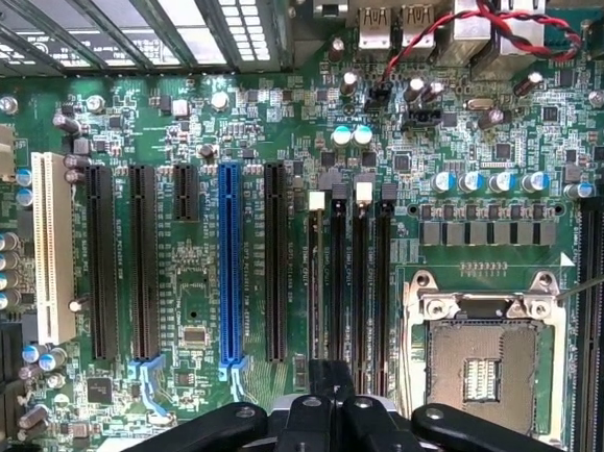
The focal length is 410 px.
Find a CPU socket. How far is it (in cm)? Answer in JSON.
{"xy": [482, 353], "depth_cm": 18.9}
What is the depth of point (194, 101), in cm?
18.9
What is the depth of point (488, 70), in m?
0.172
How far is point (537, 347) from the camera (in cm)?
18.8
